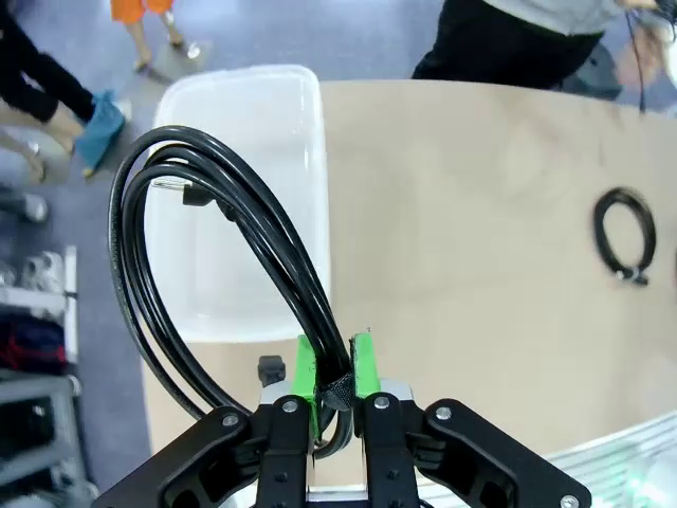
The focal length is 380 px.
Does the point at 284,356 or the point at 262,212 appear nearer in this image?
the point at 262,212

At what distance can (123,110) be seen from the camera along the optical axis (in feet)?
5.076

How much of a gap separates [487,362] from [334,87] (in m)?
0.468

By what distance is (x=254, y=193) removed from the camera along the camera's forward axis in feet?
0.418

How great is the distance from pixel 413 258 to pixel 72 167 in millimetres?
1749

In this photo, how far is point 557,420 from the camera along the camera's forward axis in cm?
47.3

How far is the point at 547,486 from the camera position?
2.72 inches

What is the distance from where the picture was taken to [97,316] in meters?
1.378

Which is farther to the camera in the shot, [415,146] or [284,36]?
[284,36]

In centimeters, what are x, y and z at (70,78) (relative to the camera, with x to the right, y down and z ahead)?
(-108.2, -74.3, 116.4)

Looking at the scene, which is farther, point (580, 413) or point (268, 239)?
point (580, 413)

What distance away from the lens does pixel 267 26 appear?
63.66 inches

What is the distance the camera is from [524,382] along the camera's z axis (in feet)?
1.589

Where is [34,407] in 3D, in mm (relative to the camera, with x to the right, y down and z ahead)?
(-1167, 563, 1073)

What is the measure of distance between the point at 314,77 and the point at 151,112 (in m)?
1.451

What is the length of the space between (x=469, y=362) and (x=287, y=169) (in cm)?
36.8

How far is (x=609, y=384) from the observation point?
1.568ft
